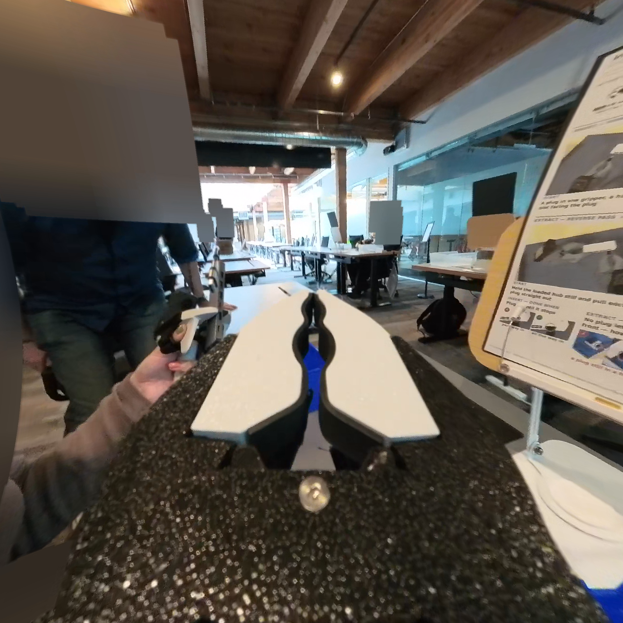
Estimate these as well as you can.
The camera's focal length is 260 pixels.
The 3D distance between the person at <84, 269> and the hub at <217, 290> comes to 65.3 centimetres.
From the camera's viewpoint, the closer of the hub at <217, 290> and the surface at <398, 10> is the hub at <217, 290>.
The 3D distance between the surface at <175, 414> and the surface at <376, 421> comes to 5.2 centimetres.
